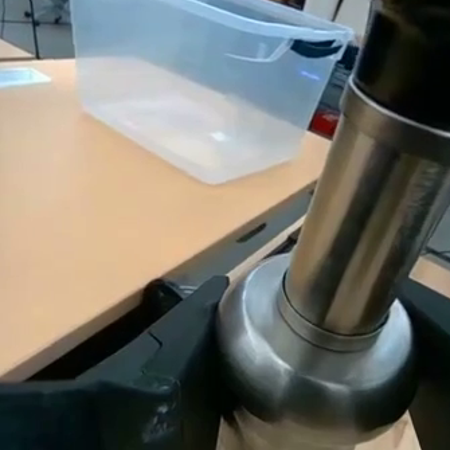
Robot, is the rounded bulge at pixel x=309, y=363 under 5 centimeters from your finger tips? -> yes
